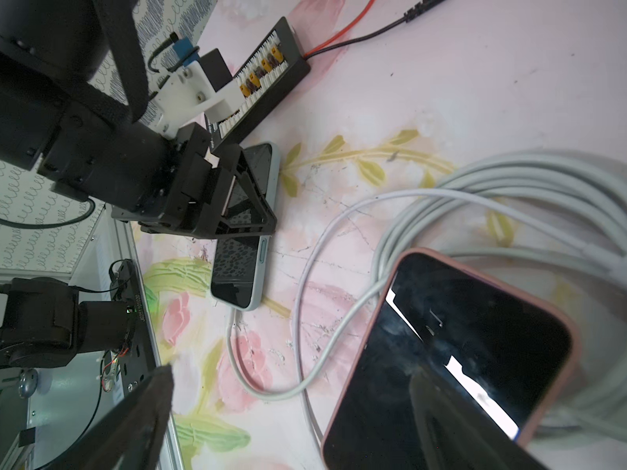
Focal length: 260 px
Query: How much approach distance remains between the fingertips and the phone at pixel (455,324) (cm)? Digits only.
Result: 3.1
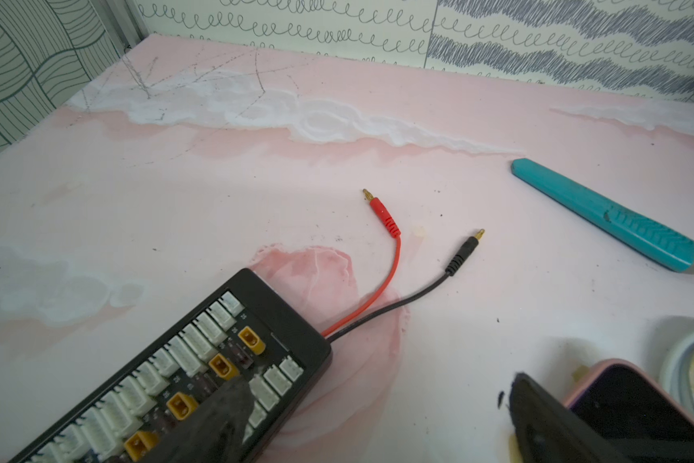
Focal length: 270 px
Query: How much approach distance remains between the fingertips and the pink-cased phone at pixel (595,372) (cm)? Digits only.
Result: 3.2
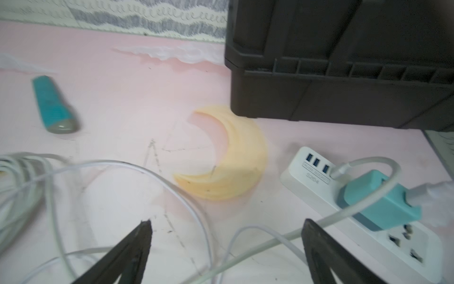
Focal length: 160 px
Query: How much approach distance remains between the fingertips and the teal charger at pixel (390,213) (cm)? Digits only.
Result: 3.4
